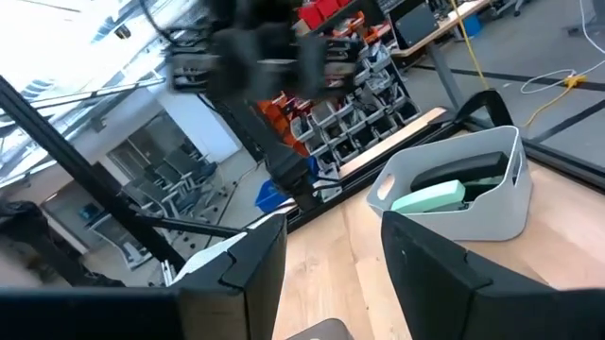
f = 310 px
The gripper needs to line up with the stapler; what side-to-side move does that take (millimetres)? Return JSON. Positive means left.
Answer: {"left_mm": -167}
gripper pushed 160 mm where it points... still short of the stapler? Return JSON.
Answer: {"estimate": true}
